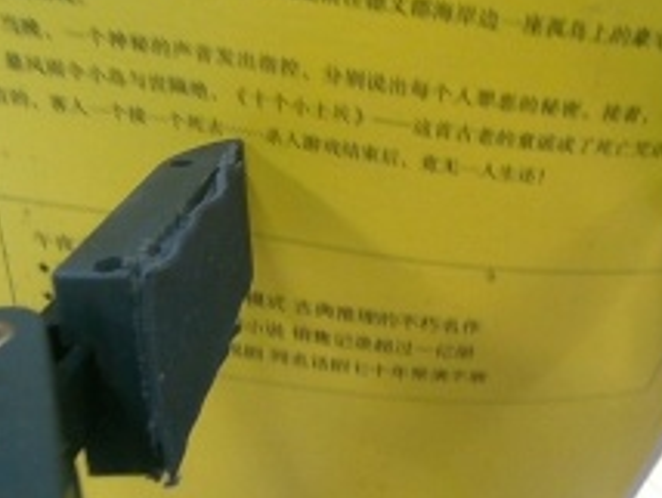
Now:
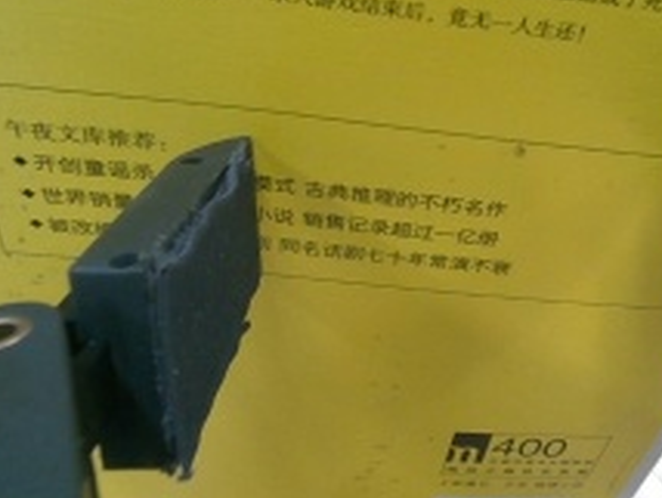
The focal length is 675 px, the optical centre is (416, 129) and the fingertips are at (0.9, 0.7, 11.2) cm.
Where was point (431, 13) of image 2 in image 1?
[405, 159]
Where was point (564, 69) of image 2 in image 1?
[527, 208]
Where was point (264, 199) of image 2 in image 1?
[257, 311]
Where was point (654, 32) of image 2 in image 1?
[606, 172]
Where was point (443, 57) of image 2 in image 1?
[416, 197]
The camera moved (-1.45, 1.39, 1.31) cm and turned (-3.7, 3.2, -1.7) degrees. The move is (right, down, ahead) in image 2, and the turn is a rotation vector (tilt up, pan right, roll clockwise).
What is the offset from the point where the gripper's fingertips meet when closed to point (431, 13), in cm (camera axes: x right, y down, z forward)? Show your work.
Match in image 1: (405, 159)
Lens distortion: small
Without the rotation = (405, 159) rotated by (3.7, -3.2, 1.7) degrees = (367, 115)
Shift in y = 115 − 13 = 102 px
Pixels from centre = 115 − 129 = -14 px
Depth = (focal length × move down − pixels from centre × move ahead) / shift = (675 × 1.39 − (-14) × 1.31) / 102 = (938.25 − (-18.34)) / 102 = 956.59 / 102 = 9.4 cm
Right of the camera = (x − centre x) × depth / focal length = (431 − 416) × 9.4 / 675 = 0.2 cm
Down from the camera = (y − centre y) × depth / focal length = (13 − 129) × 9.4 / 675 = -1.6 cm
From the fingertips = (right, down, depth) − fingertips = (0.2, -1.6, 9.4) − (0.9, 0.7, 11.2) = (-0.7, -2.3, -1.8) cm
Is that point where the fingertips would close? no
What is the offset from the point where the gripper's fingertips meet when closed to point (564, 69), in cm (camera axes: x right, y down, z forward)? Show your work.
Match in image 1: (527, 208)
Lens distortion: small
Without the rotation = (527, 208) rotated by (3.7, -3.2, 1.7) degrees = (486, 166)
Shift in y = 166 − 69 = 97 px
Pixels from centre = 166 − 129 = 37 px
Depth = (focal length × move down − pixels from centre × move ahead) / shift = (675 × 1.39 − 37 × 1.31) / 97 = (938.25 − 48.47) / 97 = 889.78 / 97 = 9.2 cm
Right of the camera = (x − centre x) × depth / focal length = (564 − 416) × 9.2 / 675 = 2.0 cm
Down from the camera = (y − centre y) × depth / focal length = (69 − 129) × 9.2 / 675 = -0.8 cm
From the fingertips = (right, down, depth) − fingertips = (2.0, -0.8, 9.2) − (0.9, 0.7, 11.2) = (1.1, -1.5, -2.0) cm
Is that point where the fingertips would close? no
